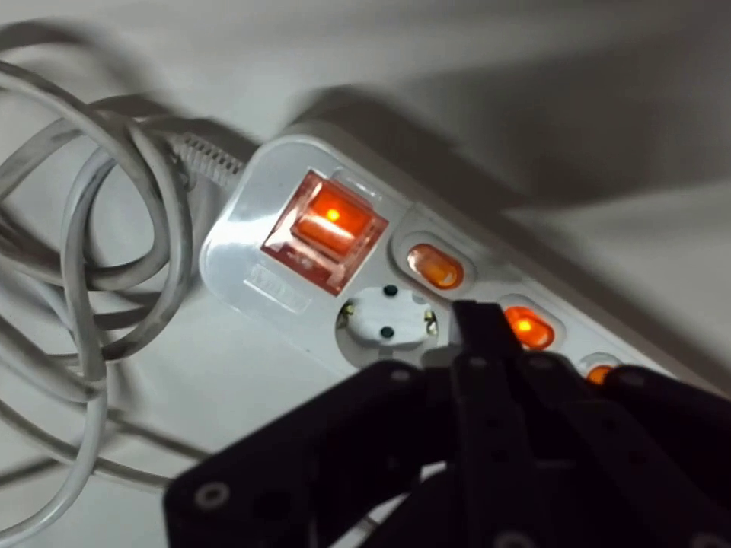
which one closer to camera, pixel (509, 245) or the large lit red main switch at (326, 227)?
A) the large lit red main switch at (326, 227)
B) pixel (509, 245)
A)
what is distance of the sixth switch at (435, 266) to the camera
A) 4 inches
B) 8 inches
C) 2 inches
B)
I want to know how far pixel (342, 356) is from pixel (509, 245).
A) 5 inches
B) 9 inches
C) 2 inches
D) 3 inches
D)
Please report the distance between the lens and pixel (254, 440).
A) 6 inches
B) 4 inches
B)
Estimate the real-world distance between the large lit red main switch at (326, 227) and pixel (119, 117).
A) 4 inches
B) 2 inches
A)
